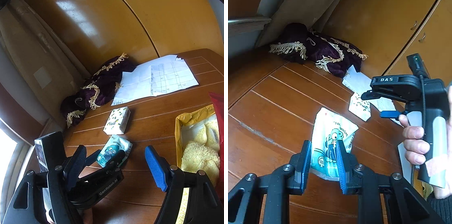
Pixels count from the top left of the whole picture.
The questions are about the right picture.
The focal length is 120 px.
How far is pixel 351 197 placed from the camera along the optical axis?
14.7cm

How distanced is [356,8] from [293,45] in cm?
40.5

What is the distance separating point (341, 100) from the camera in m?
0.306

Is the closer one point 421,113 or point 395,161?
point 421,113

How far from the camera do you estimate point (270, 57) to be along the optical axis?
0.258m

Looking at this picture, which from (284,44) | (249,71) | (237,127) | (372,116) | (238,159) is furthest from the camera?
(372,116)

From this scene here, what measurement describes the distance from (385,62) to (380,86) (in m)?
0.485

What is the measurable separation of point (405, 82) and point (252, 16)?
316 millimetres

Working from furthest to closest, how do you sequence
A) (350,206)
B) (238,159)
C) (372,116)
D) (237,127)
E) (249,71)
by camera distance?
(372,116) → (249,71) → (350,206) → (237,127) → (238,159)

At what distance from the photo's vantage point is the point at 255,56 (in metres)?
0.227

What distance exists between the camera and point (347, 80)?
42.3 cm

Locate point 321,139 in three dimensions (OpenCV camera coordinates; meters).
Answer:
(-0.018, 0.027, 0.119)

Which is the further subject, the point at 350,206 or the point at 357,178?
the point at 350,206

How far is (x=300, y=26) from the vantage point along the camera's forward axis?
28.5cm

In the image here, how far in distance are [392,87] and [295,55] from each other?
0.252 m

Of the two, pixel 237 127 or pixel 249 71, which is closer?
pixel 237 127

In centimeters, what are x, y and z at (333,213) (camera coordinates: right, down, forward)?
(-0.3, 12.6, 11.8)

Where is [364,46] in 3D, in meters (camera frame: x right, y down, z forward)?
(0.129, -0.320, 0.551)

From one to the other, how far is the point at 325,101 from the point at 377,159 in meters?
0.164

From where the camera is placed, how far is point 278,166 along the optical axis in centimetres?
12.3

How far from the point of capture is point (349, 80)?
437 millimetres

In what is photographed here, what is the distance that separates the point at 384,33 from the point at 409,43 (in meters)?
0.144

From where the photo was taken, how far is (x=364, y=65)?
24.18 inches
